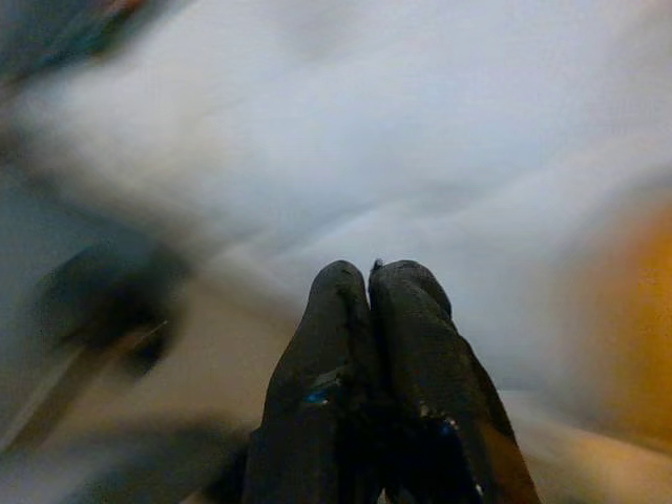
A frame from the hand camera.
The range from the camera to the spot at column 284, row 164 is 26.7cm.
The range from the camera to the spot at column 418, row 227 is 20.1cm.
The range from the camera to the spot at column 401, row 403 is 6.1cm.
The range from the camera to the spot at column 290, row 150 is 26.5cm.
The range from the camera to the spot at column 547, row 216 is 15.7cm.
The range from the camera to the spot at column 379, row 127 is 22.3cm.
